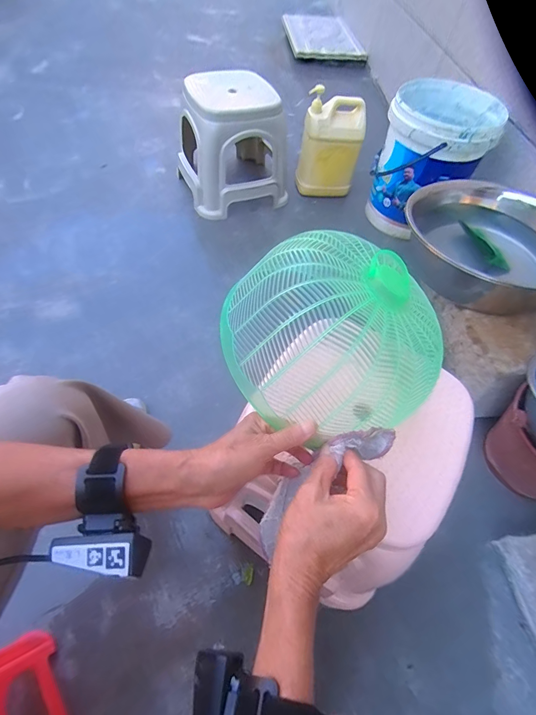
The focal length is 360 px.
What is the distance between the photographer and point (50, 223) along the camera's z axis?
1.059 metres

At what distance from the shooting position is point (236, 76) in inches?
40.81

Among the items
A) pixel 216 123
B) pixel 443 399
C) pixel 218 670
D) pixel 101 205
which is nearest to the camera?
pixel 218 670

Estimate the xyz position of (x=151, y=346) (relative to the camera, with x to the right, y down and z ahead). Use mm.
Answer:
(-283, -26, 878)

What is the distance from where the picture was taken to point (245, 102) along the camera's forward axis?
1036 mm

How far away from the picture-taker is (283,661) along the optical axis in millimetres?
230

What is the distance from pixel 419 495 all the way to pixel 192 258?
92.5 centimetres

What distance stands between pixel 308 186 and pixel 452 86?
0.482 m

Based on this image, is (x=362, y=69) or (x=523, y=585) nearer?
(x=523, y=585)

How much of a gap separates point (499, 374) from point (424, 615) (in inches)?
18.06

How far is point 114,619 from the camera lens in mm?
600

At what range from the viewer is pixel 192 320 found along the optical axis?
937 millimetres

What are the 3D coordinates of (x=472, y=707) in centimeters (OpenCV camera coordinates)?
(31.9, 54.6, 56.3)

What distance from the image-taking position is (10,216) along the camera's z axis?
3.486ft

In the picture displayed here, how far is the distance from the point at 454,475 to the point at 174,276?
0.862m

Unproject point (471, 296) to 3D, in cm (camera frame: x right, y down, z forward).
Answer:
(47.0, -14.0, 83.2)

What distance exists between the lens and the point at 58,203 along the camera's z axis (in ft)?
3.631

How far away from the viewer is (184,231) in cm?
114.9

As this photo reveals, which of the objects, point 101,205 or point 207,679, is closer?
point 207,679

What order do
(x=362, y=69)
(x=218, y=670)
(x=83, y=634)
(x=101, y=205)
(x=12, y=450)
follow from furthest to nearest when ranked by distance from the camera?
(x=362, y=69), (x=101, y=205), (x=83, y=634), (x=12, y=450), (x=218, y=670)

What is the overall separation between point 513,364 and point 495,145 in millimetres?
678

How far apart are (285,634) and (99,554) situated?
0.147 m

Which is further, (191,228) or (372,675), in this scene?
(191,228)
